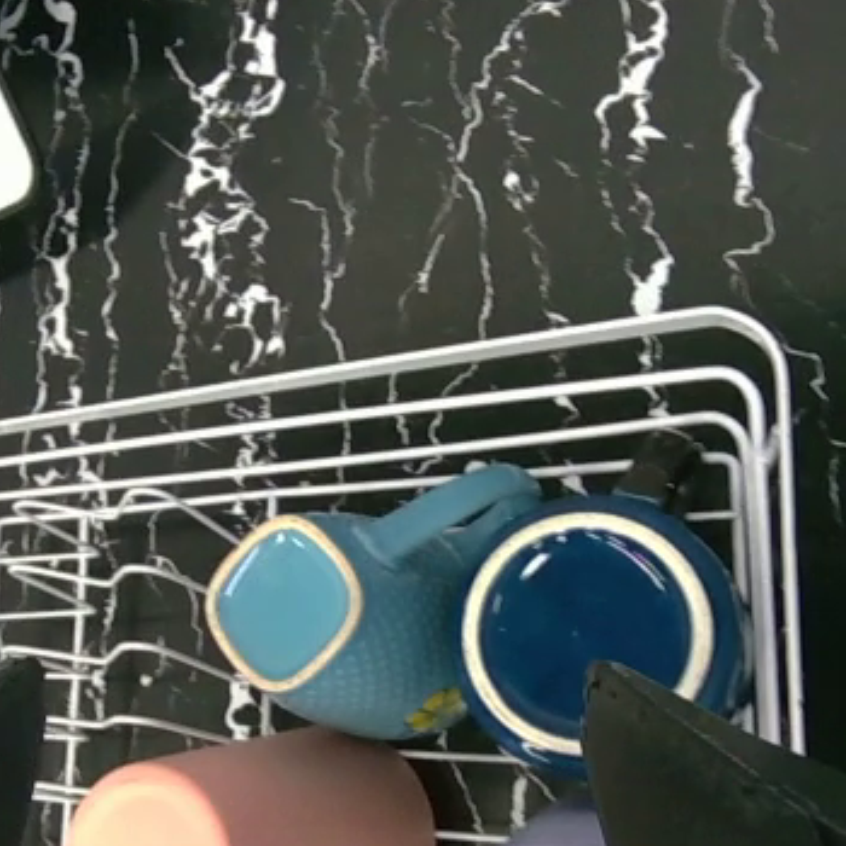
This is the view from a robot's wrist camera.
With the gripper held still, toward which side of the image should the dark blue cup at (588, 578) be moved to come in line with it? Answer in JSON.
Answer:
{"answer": "left"}
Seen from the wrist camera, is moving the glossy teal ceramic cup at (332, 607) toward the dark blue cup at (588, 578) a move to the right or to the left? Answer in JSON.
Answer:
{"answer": "right"}
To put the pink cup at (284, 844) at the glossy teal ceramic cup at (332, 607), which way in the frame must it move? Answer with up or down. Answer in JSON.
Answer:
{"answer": "up"}
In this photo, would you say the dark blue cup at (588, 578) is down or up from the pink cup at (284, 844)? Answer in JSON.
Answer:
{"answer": "up"}
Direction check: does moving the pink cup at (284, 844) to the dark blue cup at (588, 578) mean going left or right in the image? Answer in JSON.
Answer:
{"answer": "right"}
